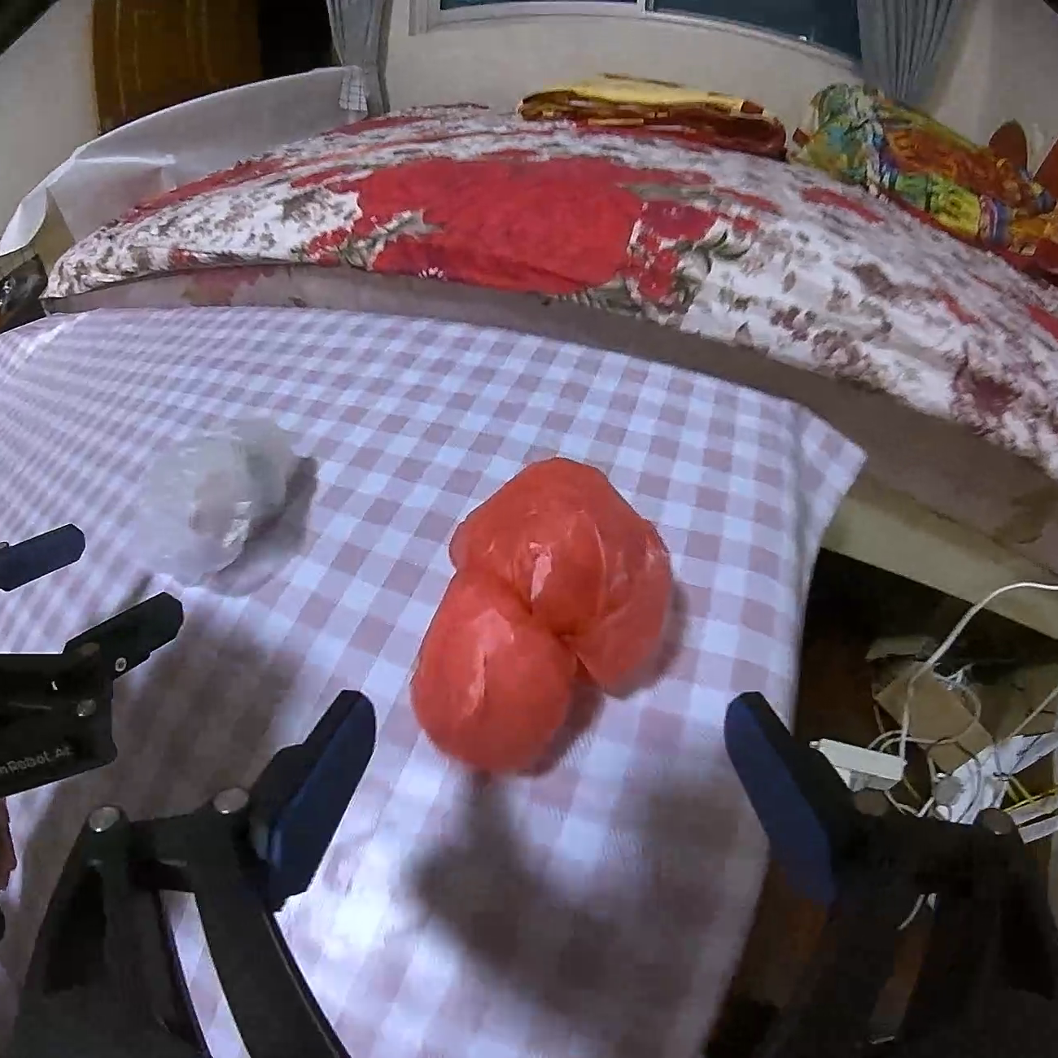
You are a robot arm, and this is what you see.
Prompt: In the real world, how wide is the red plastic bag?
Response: 10.0 cm or so.

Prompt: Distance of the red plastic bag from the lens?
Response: Approximately 14.7 cm.

